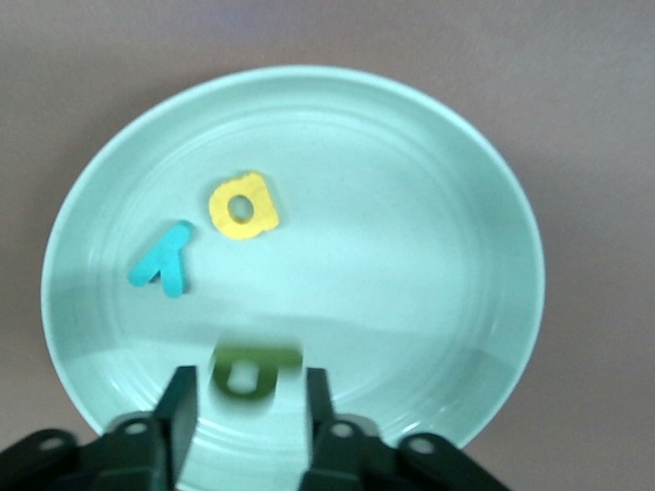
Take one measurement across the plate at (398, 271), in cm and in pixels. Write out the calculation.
Actual span ≈ 19.3 cm
Edge pixels: (54, 362), (524, 197)
Apparent span = √((524 − 54)² + (362 − 197)²) = 498 px
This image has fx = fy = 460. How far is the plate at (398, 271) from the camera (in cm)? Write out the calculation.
Distance = focal length × actual span ÷ apparent span = 460 × 19.3 ÷ 498 = 17.8 cm
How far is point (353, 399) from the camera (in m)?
0.220
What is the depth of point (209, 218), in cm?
18.6
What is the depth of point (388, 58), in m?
0.173
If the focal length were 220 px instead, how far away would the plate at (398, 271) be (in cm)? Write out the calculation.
Distance = focal length × actual span ÷ apparent span = 220 × 19.3 ÷ 498 = 8.5 cm
